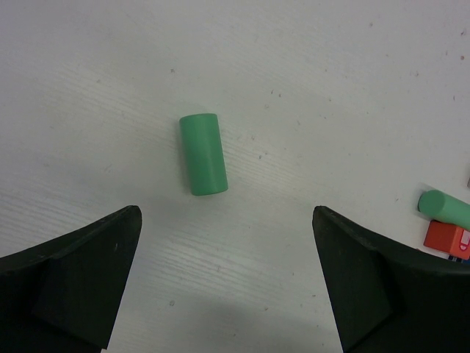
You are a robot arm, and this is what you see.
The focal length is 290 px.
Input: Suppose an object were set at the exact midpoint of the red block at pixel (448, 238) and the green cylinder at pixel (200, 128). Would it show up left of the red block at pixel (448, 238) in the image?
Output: Yes.
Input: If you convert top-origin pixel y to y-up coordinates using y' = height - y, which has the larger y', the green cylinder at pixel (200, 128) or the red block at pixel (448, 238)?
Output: The green cylinder.
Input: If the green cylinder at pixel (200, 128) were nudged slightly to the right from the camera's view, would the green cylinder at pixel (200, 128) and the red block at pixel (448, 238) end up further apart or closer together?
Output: Closer together.
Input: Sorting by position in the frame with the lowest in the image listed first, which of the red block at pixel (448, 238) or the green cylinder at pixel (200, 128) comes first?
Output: The red block.
